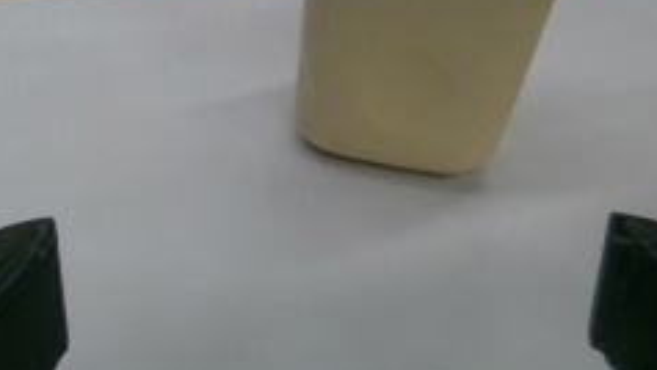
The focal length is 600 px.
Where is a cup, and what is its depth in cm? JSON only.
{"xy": [434, 12], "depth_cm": 19.6}
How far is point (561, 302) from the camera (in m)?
0.20
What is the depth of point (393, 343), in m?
0.19
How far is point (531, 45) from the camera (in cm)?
20.6
